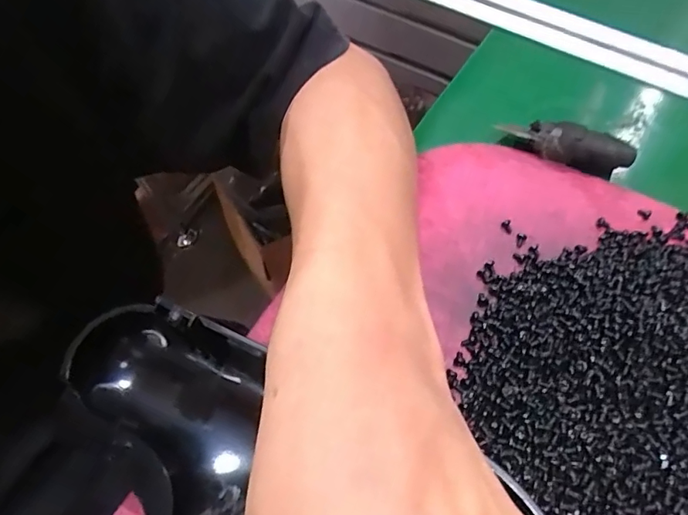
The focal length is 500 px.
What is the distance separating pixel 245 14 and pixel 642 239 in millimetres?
224

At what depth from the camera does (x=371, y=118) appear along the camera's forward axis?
0.738ft

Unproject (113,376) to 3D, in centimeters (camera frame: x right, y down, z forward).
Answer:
(-8.9, 4.6, 20.4)

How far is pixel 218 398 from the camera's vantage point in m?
0.206

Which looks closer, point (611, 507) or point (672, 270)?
point (611, 507)

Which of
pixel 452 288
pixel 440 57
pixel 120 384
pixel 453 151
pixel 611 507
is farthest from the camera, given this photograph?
pixel 440 57

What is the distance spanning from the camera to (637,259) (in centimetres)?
22.2

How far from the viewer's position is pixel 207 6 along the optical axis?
0.796ft

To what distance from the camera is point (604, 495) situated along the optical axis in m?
0.179

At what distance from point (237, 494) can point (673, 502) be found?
0.163m

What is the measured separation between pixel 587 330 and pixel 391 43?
307 mm

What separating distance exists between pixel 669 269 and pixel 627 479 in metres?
0.097

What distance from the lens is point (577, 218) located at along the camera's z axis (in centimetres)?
24.5

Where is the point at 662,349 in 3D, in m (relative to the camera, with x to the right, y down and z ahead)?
(0.128, 0.037, 0.191)

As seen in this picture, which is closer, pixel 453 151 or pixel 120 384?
pixel 120 384

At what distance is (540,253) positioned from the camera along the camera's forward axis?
0.772 feet

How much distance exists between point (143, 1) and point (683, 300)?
0.880 ft

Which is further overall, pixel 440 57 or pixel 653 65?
pixel 440 57

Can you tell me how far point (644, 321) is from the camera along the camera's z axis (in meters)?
0.196

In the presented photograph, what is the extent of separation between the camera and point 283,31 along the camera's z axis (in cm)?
26.0

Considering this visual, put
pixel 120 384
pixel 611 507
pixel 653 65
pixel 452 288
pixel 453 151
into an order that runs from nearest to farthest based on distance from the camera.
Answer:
pixel 611 507
pixel 120 384
pixel 452 288
pixel 453 151
pixel 653 65

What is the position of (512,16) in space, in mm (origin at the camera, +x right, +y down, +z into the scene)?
(120, -172, 349)

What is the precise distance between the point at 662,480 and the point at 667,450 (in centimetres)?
1.1
